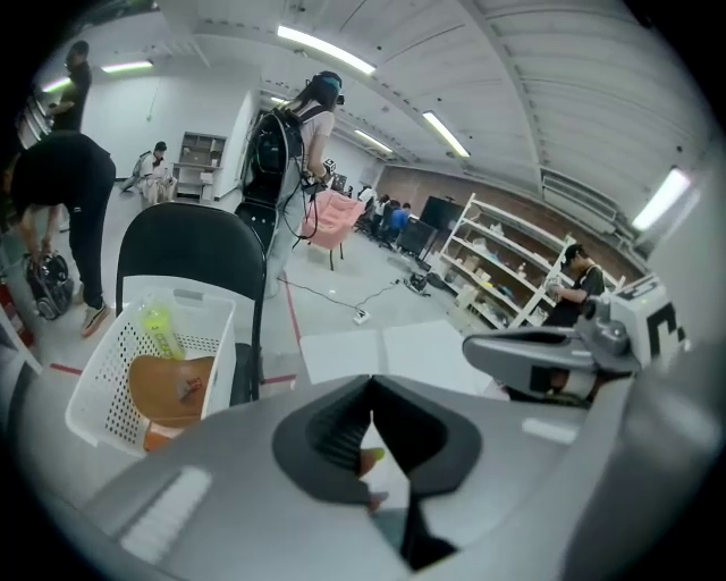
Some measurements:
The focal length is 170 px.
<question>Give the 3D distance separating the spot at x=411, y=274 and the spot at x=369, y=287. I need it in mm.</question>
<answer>1309 mm or so.</answer>
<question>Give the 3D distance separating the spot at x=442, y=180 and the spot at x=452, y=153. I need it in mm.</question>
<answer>1474 mm or so.</answer>
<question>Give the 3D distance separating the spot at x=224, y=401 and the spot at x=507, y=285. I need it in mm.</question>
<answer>3862 mm or so.</answer>
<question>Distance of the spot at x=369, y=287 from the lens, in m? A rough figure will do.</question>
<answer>About 2.07 m from the camera.</answer>
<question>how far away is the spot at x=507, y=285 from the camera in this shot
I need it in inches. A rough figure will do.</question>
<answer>About 108 in from the camera.</answer>
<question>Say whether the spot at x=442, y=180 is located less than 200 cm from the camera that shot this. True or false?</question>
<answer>false</answer>
